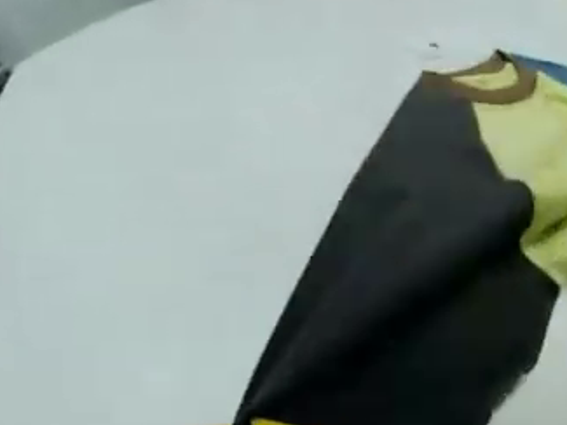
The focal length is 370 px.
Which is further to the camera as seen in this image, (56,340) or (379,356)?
(56,340)

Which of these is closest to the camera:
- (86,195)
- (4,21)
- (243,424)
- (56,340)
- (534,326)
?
(243,424)

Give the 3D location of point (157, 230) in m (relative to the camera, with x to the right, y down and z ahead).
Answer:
(-0.068, 0.009, 0.194)

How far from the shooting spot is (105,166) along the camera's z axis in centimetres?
24.6

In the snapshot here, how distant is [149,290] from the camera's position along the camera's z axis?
0.167 metres

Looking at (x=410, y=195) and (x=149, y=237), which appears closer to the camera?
(x=410, y=195)

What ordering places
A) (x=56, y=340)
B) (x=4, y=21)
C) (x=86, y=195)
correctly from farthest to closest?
(x=4, y=21), (x=86, y=195), (x=56, y=340)

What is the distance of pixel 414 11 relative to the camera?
41.8 centimetres

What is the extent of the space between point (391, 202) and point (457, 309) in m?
0.060

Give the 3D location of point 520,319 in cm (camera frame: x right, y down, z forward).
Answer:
(9.7, 3.9, 12.3)

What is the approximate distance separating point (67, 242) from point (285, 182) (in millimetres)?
136

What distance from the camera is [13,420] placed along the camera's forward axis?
0.121 m

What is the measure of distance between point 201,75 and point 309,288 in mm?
256

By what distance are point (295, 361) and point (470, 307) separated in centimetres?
7.1

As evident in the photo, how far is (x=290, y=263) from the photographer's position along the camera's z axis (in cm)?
16.9

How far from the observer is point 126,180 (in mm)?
230

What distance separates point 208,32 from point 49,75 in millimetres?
254

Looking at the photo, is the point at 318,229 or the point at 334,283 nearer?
the point at 334,283

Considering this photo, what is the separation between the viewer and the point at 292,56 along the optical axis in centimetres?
33.0

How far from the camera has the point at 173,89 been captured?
31.5 cm

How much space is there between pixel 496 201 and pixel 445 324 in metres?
0.067

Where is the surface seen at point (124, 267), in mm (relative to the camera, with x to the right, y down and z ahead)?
(-82, 28, 179)

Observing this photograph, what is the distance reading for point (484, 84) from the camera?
0.848 feet
